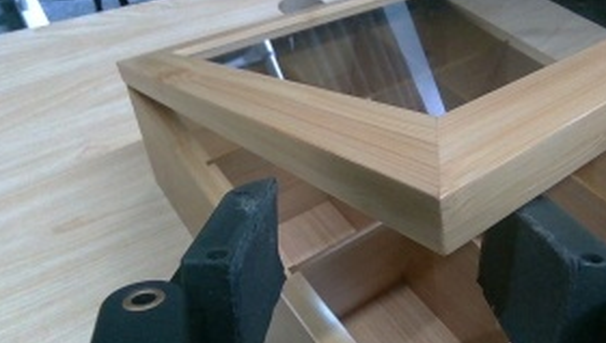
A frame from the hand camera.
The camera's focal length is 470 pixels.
Prompt: Does the camera see the spot at (x=154, y=35) at a greater distance than the lid at (x=367, y=147)?
Response: yes

Prompt: From where this photo was taken, how far away is the spot at (x=581, y=186)?
Response: 210 mm

Prompt: Is it the case that the spot at (x=341, y=281) is closer to the camera than the spot at (x=585, y=124)?
Response: no

Prompt: The spot at (x=473, y=292) or the spot at (x=372, y=149), farther from camera?
Response: the spot at (x=473, y=292)

Prompt: How far does the lid at (x=367, y=147) sit from the spot at (x=473, y=292)?
Response: 137 mm

Prompt: What depth would a depth sensor at the camera report for the spot at (x=324, y=266)?
Response: 188 mm

Prompt: Estimate how far the spot at (x=341, y=281) lies from the spot at (x=585, y=124) in the physical scene.
Response: 136 mm

